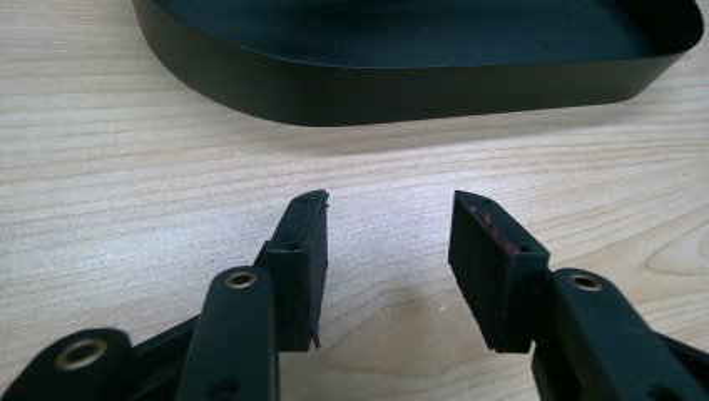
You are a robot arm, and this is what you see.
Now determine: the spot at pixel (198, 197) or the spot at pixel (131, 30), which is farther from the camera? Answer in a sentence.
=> The spot at pixel (131, 30) is farther.
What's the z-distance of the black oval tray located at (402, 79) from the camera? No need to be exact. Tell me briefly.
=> About 13 cm.
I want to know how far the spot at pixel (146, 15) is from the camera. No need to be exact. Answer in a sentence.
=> The spot at pixel (146, 15) sits about 13 cm away.
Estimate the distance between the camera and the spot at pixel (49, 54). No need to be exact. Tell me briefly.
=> 14 cm, roughly.
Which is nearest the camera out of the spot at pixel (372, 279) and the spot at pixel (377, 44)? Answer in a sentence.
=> The nearer one is the spot at pixel (372, 279).
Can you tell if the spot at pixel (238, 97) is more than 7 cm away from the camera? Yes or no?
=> Yes.
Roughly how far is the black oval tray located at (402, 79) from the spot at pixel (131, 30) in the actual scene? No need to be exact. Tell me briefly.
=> Roughly 12 cm in a straight line.
